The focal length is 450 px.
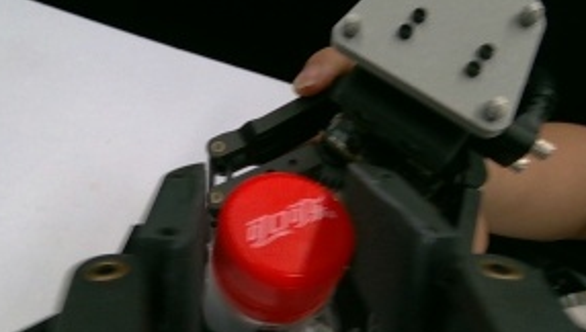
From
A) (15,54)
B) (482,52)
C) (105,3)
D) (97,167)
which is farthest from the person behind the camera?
(105,3)

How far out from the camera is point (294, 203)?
0.381 feet

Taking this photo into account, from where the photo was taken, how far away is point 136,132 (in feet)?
1.35

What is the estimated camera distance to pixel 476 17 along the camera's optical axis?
13.7 cm

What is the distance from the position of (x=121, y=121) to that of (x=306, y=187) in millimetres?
342

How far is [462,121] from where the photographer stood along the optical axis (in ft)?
0.42

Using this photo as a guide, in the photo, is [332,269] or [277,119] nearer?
[332,269]

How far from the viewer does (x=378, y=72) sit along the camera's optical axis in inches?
5.24

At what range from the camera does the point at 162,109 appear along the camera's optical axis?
0.45 m

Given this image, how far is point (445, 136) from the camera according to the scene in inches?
5.56

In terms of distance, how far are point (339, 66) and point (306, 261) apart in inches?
4.03

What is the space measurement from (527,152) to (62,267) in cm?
28.2

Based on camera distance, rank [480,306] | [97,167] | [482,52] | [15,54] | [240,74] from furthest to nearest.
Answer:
[240,74] > [15,54] > [97,167] > [482,52] > [480,306]

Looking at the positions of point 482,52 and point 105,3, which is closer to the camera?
point 482,52

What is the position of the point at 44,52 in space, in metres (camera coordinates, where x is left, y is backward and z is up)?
(0.266, -0.455, 0.122)

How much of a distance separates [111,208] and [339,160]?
0.744 feet

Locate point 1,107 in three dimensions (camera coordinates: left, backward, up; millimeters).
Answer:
(263, -376, 53)

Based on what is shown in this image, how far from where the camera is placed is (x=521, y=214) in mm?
396

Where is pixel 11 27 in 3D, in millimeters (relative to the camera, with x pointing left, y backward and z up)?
(311, -468, 154)

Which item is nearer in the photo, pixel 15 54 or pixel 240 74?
pixel 15 54

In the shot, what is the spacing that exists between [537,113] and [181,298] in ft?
0.40

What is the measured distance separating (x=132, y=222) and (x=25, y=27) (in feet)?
0.99

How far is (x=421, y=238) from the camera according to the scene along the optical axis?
3.16 inches
